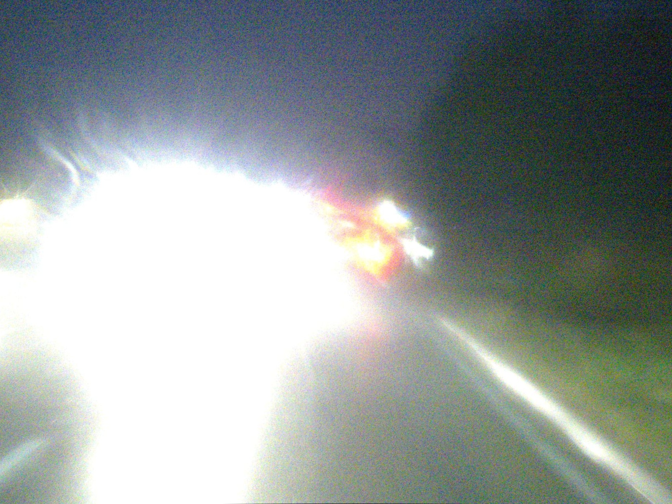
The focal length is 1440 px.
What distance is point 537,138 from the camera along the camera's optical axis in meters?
29.7

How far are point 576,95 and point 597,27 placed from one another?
4.71 ft

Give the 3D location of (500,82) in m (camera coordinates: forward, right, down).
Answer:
(31.42, 3.60, -3.68)

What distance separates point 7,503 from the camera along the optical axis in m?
7.79

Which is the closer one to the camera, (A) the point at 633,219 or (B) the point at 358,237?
(B) the point at 358,237

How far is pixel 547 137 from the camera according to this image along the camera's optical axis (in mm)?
29031

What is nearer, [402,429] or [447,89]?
[402,429]

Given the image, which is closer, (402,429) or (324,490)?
(324,490)

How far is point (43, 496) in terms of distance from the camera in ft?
25.8

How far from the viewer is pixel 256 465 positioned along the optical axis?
347 inches

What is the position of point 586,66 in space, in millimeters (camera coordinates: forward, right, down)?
(29258, 5109, -3760)

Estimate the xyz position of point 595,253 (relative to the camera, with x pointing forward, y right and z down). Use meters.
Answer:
(30.07, 5.43, 0.02)

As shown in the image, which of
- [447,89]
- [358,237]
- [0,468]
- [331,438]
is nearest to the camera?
[0,468]

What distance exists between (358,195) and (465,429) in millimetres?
17055

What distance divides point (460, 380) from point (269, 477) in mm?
5792

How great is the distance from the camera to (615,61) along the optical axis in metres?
29.4

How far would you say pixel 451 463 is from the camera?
8965 millimetres

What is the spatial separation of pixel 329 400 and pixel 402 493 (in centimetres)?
384

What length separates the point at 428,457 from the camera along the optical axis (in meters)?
9.12

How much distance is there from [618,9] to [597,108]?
4246mm

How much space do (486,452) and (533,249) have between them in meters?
27.4

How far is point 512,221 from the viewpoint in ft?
130

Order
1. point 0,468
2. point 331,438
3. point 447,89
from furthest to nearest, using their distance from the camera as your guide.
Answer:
1. point 447,89
2. point 331,438
3. point 0,468
